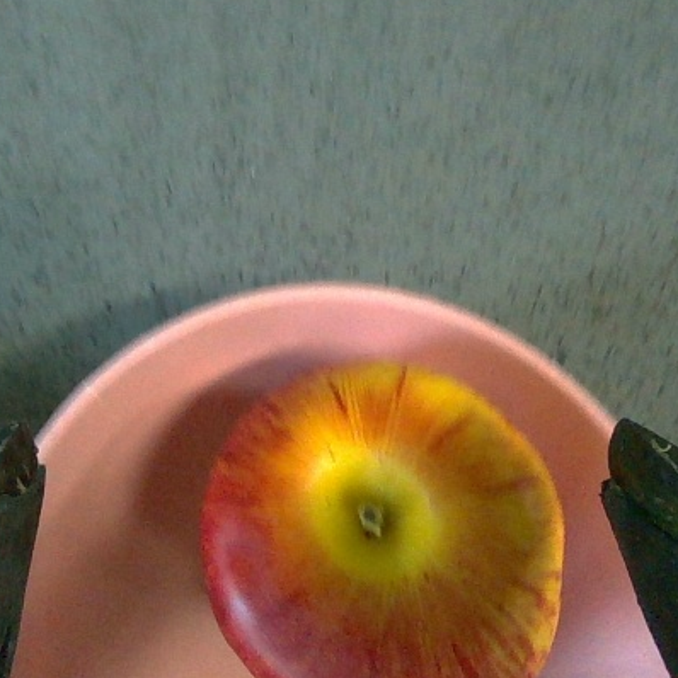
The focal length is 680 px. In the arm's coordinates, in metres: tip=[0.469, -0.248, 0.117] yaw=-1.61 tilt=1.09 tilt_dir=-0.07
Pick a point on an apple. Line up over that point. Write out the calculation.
Apple: at (384, 528)
Spot straight below the gripper: (288, 475)
Error right in the picture ≈ 0.015 m
Error up in the picture ≈ -0.009 m
Picture right, in the arm's axes = (cos(yaw), sin(yaw)) = (cos(-1.61), sin(-1.61)) = (-0.039, -0.999)
Picture up, in the arm's axes = (-sin(yaw), cos(yaw)) = (0.999, -0.039)
Move = error right * picture right + error up * picture up = 0.015 * (-0.039, -0.999) + (-0.009) * (0.999, -0.039) = (-0.010, -0.015) m
New position = tip + move = (0.469, -0.248) + (-0.010, -0.015) = (0.459, -0.263) m
Length of the move = sqrt((-0.010)^2 + (-0.015)^2) = 0.018 m
Lined up already (within 0.02 m)? 0.018 < 0.02, so yes
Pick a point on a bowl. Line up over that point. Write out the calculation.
Bowl: at (130, 467)
Spot straight below the gripper: (288, 475)
Error right in the picture ≈ -0.030 m
Error up in the picture ≈ 0.008 m
Picture right, in the arm's axes = (cos(yaw), sin(yaw)) = (cos(-1.61), sin(-1.61)) = (-0.039, -0.999)
Picture up, in the arm's axes = (-sin(yaw), cos(yaw)) = (0.999, -0.039)
Move = error right * picture right + error up * picture up = -0.030 * (-0.039, -0.999) + 0.008 * (0.999, -0.039) = (0.009, 0.030) m
New position = tip + move = (0.469, -0.248) + (0.009, 0.030) = (0.478, -0.218) m
Length of the move = sqrt(0.009^2 + 0.030^2) = 0.031 m
Lined up already (within 0.02 m)? 0.031 >= 0.02, so no
